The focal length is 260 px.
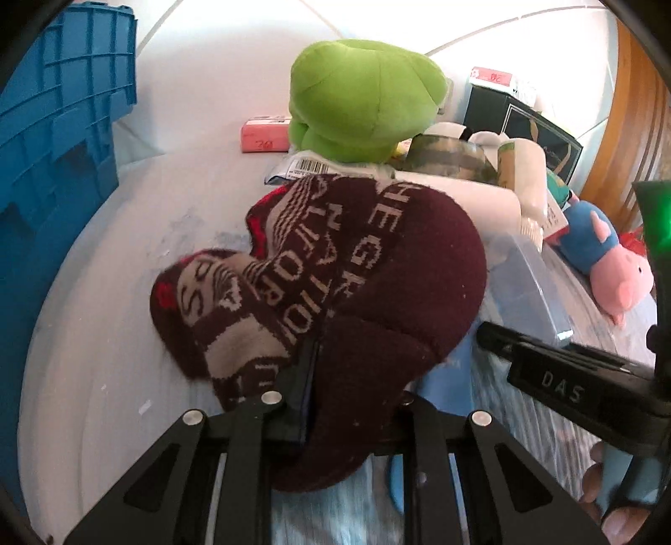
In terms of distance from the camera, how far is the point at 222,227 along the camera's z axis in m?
0.221

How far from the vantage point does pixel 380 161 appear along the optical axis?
0.212 metres

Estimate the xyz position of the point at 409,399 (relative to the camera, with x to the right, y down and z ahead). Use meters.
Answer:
(0.025, 0.040, 0.078)

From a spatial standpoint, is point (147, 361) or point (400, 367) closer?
point (400, 367)

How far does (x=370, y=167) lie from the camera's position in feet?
0.674

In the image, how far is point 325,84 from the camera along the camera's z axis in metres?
0.146

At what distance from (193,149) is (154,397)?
1.474ft

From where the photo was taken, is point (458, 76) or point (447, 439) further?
point (458, 76)

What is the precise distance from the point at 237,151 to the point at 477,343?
42.9 cm

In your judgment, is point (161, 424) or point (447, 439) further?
point (161, 424)

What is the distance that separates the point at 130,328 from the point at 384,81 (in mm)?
255

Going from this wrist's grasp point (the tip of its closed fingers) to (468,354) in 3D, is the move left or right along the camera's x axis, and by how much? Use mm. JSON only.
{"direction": "right", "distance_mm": 84}

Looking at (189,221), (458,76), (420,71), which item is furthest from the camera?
(458,76)

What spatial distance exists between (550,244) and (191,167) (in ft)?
1.797

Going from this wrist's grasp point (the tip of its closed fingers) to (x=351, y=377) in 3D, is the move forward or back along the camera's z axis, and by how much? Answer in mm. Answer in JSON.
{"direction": "back", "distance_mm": 58}

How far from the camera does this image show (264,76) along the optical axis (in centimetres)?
33.9

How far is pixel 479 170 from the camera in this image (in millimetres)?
200

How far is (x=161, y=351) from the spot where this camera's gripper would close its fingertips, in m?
0.110

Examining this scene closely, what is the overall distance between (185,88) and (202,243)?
1.258 ft

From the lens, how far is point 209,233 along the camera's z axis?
0.214 metres

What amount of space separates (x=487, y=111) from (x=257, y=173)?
1.368 ft

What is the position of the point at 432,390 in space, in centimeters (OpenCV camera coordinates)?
(5.2, 5.8, 12.2)

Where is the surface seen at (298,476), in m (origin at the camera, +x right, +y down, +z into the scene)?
(-0.012, 0.062, 0.064)

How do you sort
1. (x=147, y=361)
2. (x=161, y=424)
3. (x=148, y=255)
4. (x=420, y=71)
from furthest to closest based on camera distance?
(x=148, y=255), (x=420, y=71), (x=147, y=361), (x=161, y=424)

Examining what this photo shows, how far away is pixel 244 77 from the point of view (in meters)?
0.332

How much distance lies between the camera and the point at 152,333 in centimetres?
13.9

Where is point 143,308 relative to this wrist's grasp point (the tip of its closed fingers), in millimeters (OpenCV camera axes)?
(-140, -15, 19)
